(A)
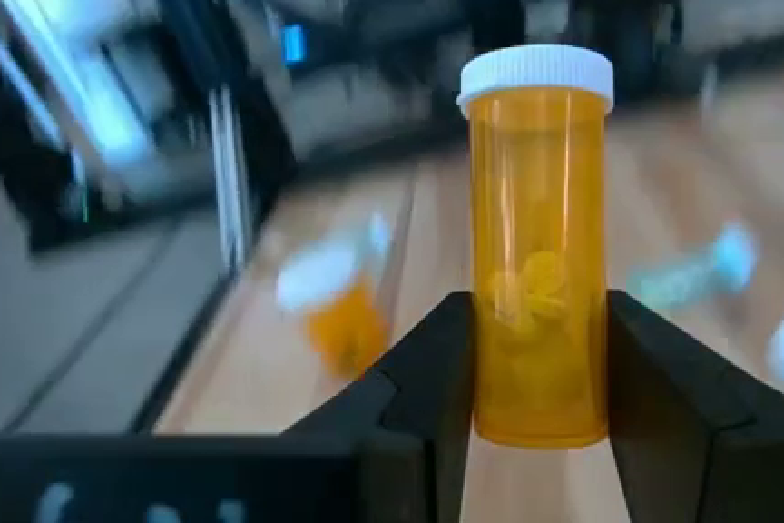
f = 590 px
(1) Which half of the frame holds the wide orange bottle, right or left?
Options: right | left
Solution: right
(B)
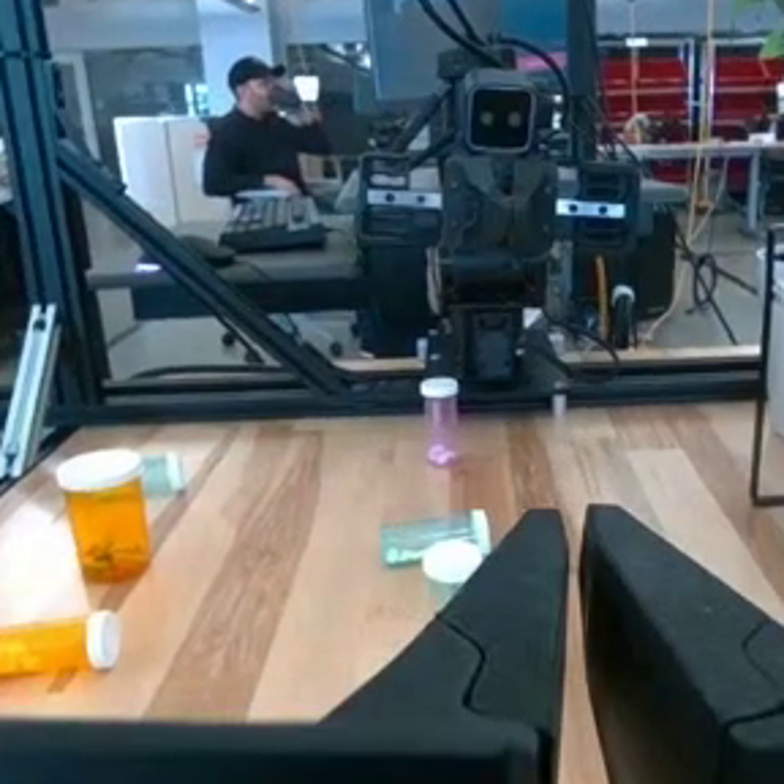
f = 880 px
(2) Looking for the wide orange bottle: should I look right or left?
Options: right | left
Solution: left
